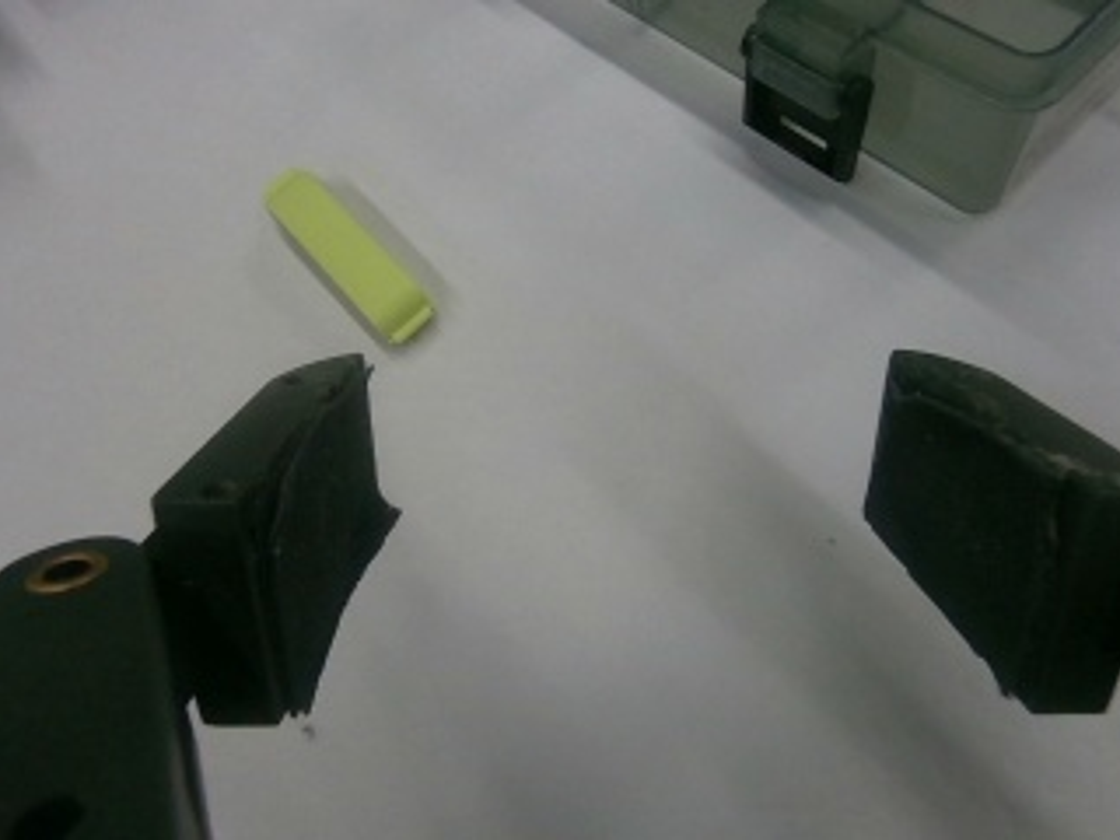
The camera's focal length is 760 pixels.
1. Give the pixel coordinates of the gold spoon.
not found
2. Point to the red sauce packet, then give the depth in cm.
not in the image
